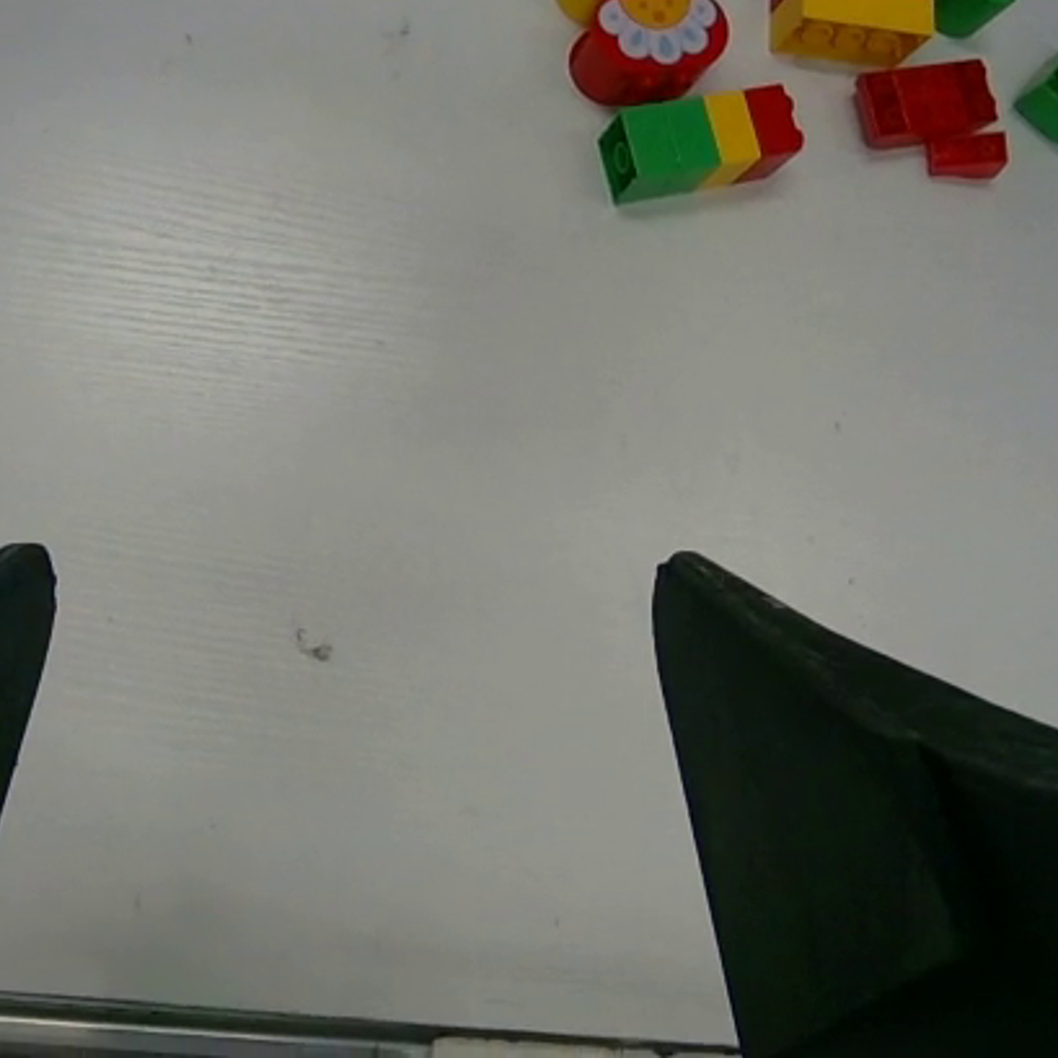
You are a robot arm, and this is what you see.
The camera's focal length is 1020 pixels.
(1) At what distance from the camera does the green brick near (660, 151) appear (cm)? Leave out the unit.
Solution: 42.3
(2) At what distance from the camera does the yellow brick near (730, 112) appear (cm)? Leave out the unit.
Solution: 43.0
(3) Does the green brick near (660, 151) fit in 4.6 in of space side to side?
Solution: yes
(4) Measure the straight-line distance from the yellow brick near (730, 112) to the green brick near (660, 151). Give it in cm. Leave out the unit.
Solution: 3.8
